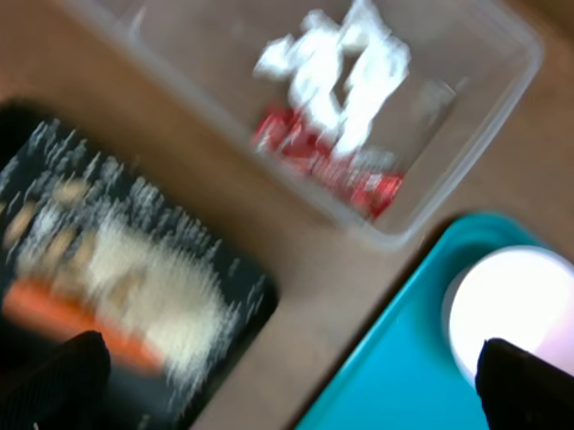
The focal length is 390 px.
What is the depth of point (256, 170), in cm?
34.9
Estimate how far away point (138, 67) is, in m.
0.350
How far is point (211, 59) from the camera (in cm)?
35.3
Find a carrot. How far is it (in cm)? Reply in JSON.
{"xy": [49, 314], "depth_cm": 30.2}
